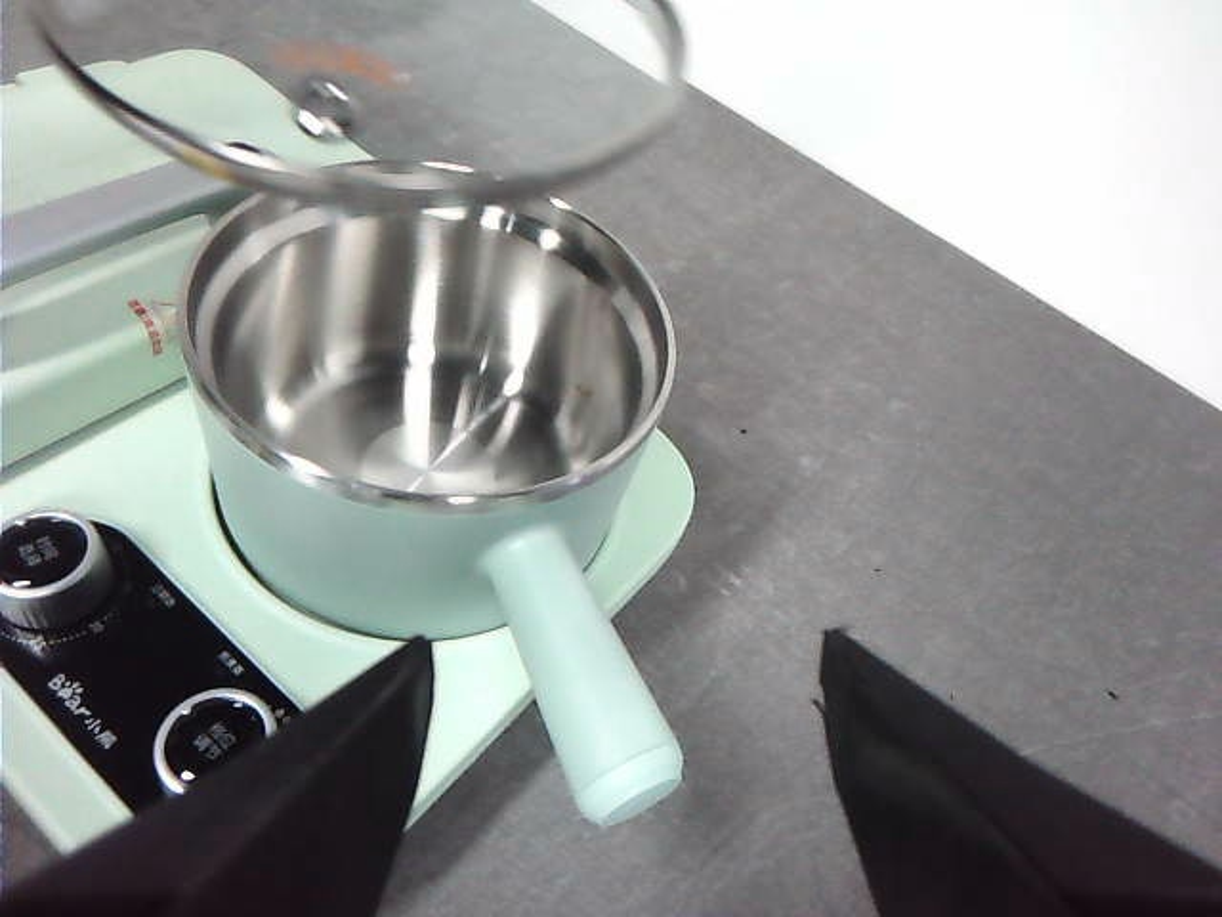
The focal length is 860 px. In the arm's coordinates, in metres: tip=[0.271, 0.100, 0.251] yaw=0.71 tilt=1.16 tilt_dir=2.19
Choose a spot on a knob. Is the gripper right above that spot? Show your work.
Knob: pixel (58, 572)
Going straight down, the gripper lands: below the image
Offset right in the image ≈ -0.149 m
Offset up in the image ≈ 0.095 m
Image right, in the arm's axes = (cos(yaw), sin(yaw)) = (cos(0.71), sin(0.71)) = (0.758, 0.652)
Image up, in the arm's axes = (-sin(yaw), cos(yaw)) = (-0.652, 0.758)
Move = offset right × image right + offset up × image up = -0.149 × (0.758, 0.652) + 0.095 × (-0.652, 0.758) = (-0.175, -0.025) m
Goal = tip + move = (0.271, 0.100) + (-0.175, -0.025) = (0.096, 0.075) m
Length of the move = √((-0.175)² + (-0.025)²) = 0.177 m
Lined up (within 0.02 m)? 0.177 ≥ 0.02, so no
